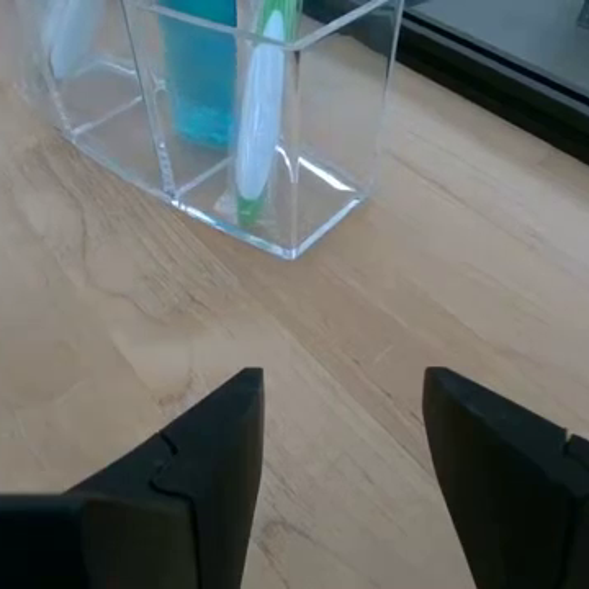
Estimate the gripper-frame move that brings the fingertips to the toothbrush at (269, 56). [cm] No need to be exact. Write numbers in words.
two centimetres to the left / seven centimetres up / nine centimetres forward
